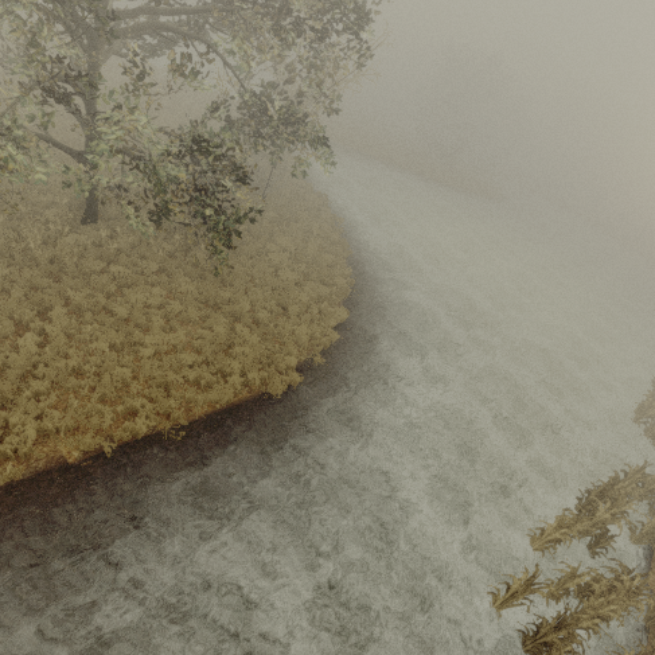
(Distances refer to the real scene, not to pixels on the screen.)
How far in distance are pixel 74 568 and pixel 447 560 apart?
8237 millimetres

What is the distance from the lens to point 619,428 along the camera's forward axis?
19.4 metres

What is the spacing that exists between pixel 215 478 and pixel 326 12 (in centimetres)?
1197

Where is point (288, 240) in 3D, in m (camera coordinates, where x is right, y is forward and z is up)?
(-1.84, 19.85, 4.01)

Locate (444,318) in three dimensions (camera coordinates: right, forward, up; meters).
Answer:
(5.71, 21.40, 0.44)

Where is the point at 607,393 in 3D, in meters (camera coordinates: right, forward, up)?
(13.87, 21.85, -3.30)

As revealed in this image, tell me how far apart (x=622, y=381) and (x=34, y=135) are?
28065 mm

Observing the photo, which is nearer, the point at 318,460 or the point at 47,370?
the point at 47,370

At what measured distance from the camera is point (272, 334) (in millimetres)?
14690

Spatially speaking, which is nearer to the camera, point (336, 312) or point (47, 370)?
point (47, 370)

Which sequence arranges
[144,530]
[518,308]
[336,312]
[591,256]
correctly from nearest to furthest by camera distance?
1. [144,530]
2. [336,312]
3. [518,308]
4. [591,256]

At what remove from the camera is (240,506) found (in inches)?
375

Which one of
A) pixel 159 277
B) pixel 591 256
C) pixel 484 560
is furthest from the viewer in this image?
pixel 591 256

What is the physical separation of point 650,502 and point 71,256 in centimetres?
2055

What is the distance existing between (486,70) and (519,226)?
18.9 m

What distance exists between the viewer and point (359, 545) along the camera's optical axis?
32.7ft

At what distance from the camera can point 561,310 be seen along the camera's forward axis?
2968cm

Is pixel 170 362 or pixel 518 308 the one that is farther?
pixel 518 308

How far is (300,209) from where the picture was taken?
24645 mm

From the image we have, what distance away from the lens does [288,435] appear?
11.6 metres
